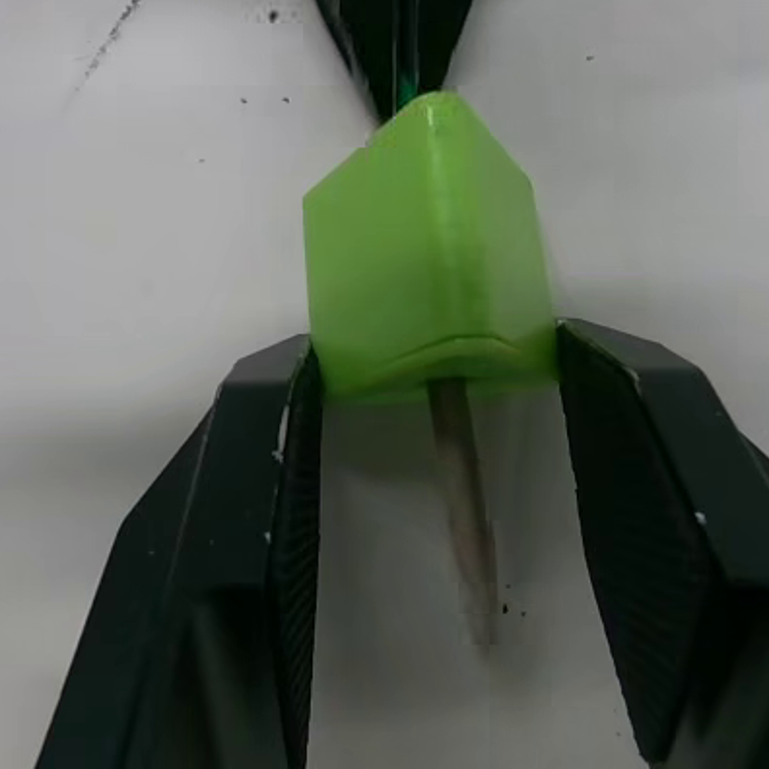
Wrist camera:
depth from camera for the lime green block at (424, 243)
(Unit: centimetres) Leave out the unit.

8.3

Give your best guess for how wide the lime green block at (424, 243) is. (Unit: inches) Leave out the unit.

1.2

